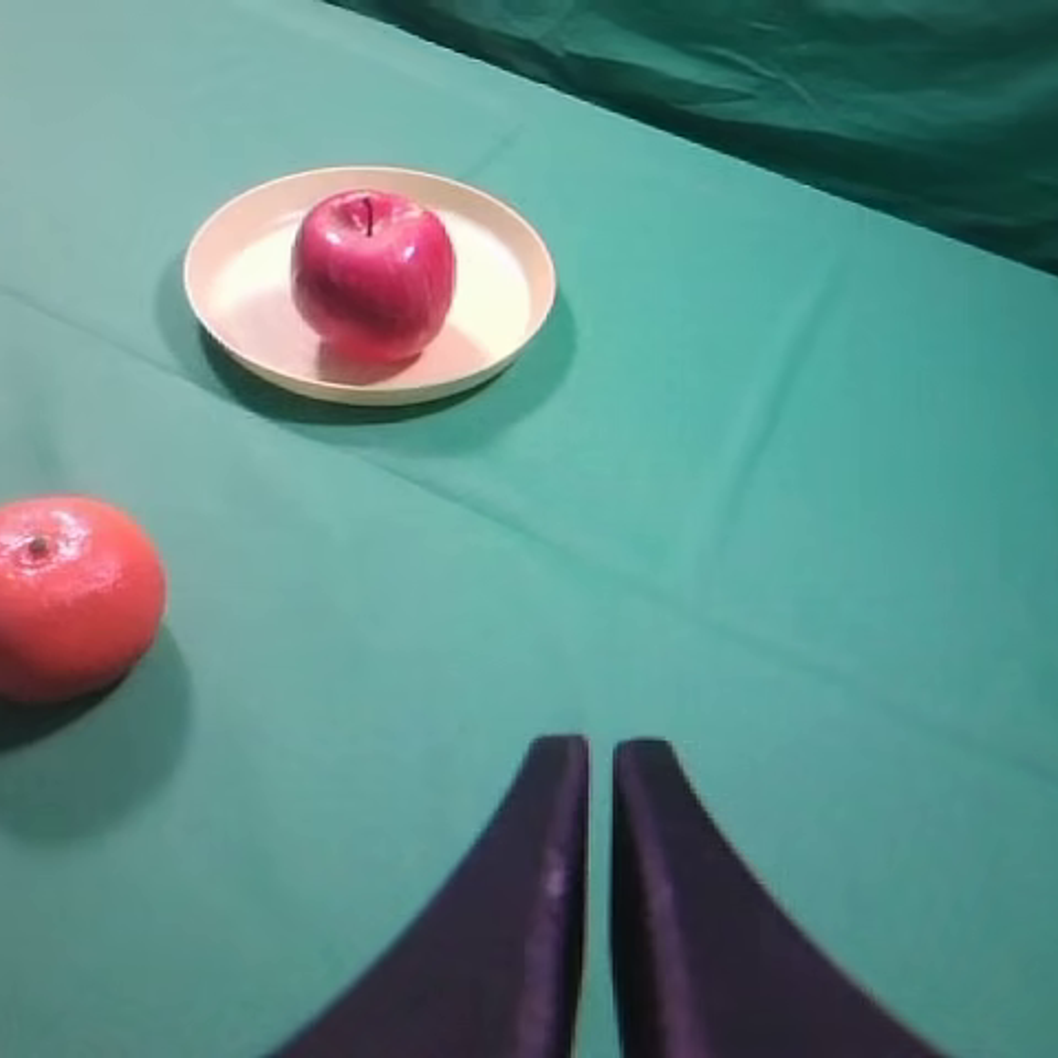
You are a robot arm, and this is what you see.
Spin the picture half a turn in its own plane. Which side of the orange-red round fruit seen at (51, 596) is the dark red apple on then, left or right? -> left
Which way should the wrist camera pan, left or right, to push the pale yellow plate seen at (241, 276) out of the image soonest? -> right
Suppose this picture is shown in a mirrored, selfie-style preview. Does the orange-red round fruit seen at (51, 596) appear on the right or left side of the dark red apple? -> right
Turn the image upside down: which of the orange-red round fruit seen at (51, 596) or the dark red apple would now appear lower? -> the dark red apple
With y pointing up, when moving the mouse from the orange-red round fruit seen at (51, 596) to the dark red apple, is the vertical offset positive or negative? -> positive
